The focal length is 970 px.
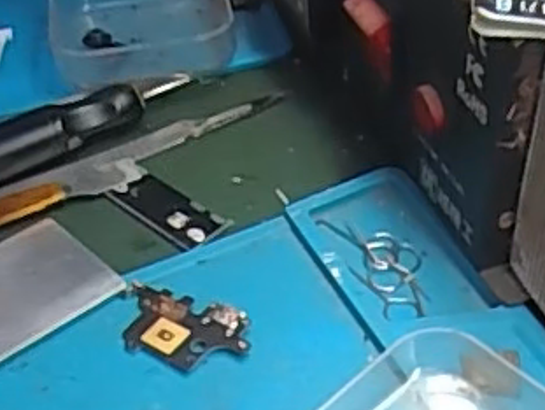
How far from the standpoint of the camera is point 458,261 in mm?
275

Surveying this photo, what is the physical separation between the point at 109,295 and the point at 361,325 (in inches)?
2.83

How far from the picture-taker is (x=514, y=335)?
0.831 ft

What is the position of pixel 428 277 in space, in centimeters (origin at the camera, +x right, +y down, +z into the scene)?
(4.5, 2.1, 27.7)

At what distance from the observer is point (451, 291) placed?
0.887ft

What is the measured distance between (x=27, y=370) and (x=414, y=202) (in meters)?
0.121

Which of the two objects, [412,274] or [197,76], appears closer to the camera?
[412,274]

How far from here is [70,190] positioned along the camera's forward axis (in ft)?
1.036

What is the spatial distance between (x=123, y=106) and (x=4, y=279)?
0.076 meters

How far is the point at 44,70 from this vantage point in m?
0.362

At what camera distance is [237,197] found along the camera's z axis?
1.028ft

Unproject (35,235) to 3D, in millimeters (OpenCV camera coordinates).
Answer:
(-72, 10, 305)

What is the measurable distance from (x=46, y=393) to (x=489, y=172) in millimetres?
130

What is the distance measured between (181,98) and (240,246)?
77 millimetres

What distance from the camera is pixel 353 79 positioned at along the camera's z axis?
33.1 cm

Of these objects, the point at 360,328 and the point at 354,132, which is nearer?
the point at 360,328

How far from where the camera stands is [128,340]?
0.267 meters

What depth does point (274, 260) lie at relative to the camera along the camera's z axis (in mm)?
285

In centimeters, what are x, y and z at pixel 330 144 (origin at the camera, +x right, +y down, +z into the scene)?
(1.9, -2.0, 32.5)

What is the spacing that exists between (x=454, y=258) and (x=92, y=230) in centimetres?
11.2
